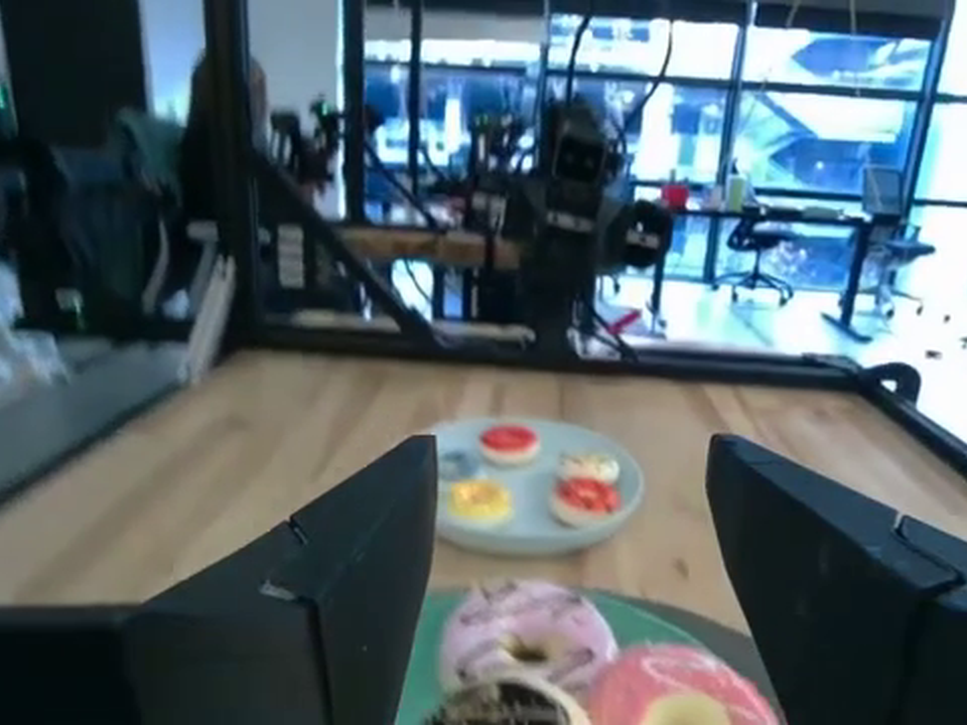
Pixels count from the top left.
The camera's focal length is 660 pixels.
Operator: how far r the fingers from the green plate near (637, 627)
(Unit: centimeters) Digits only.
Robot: 24.8
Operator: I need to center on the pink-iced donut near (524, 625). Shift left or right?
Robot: left
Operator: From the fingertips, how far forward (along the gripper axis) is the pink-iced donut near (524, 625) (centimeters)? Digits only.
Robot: 14.9
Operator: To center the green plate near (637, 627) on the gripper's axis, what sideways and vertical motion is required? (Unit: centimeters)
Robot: right: 4.4, down: 18.2
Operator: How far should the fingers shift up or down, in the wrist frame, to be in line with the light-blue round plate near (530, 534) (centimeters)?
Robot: down: 19.2
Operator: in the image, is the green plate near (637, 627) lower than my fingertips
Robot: yes
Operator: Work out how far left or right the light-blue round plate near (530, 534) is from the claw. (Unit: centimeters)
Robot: left: 0.9
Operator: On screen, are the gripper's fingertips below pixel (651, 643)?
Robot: no
